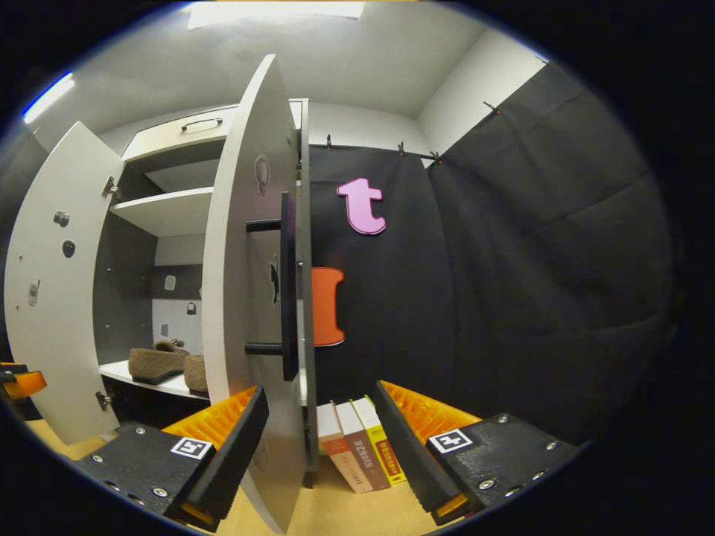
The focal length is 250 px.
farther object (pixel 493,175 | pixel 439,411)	pixel 493,175
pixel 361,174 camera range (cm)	112.3
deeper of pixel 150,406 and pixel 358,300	pixel 358,300
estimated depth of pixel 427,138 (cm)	199.3
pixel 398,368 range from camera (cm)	87.5
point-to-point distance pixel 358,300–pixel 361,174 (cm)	70.2
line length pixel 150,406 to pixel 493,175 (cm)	157.7
